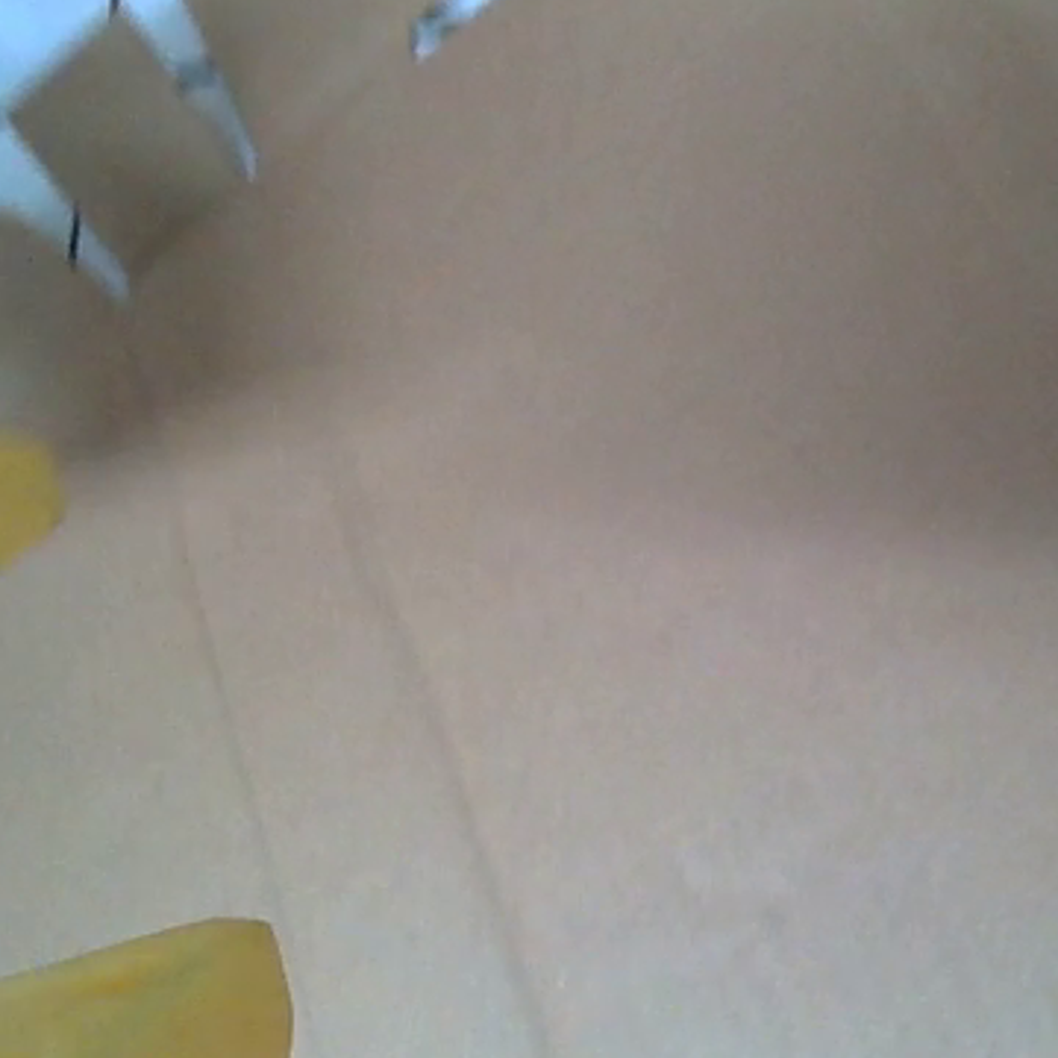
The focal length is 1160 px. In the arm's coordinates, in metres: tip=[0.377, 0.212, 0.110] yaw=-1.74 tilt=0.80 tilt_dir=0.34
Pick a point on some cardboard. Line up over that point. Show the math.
Cardboard: pixel (847, 468)
Going straight down, the gripper lands at: (1005, 888)
Offset right in the image ≈ -0.021 m
Offset up in the image ≈ 0.069 m
Image right, in the arm's axes = (cos(yaw), sin(yaw)) = (cos(-1.74), sin(-1.74)) = (-0.168, -0.986)
Image up, in the arm's axes = (-sin(yaw), cos(yaw)) = (0.986, -0.168)
Move = offset right * image right + offset up * image up = -0.021 * (-0.168, -0.986) + 0.069 * (0.986, -0.168) = (0.072, 0.009) m
Goal = tip + move = (0.377, 0.212) + (0.072, 0.009) = (0.449, 0.221) m
Distance to move = sqrt(0.072^2 + 0.009^2) = 0.073 m
Lined up already (within 0.02 m)? 0.073 >= 0.02, so no
